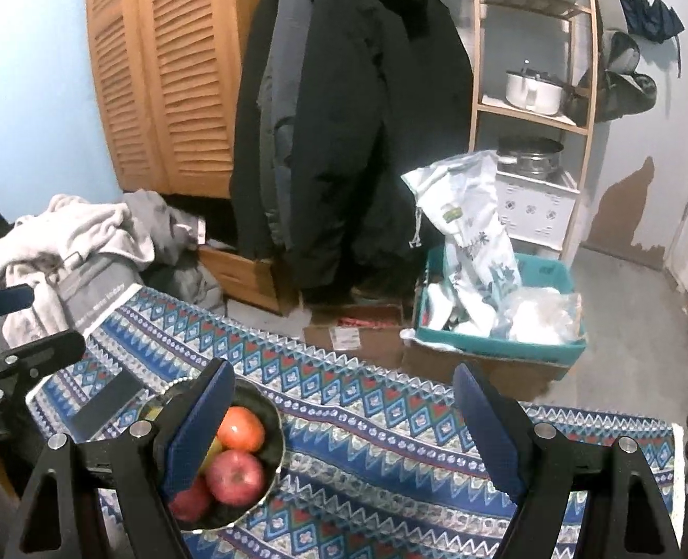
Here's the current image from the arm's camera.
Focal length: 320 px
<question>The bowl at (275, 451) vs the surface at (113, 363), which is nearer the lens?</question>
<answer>the bowl at (275, 451)</answer>
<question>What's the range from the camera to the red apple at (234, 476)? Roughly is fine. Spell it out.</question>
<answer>thirty centimetres</answer>
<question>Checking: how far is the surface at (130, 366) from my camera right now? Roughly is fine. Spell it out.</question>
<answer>forty-nine centimetres</answer>
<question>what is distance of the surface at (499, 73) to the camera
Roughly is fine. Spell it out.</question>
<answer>seventy-three centimetres</answer>
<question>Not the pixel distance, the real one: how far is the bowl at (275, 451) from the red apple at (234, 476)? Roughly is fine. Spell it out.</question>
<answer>seven centimetres</answer>
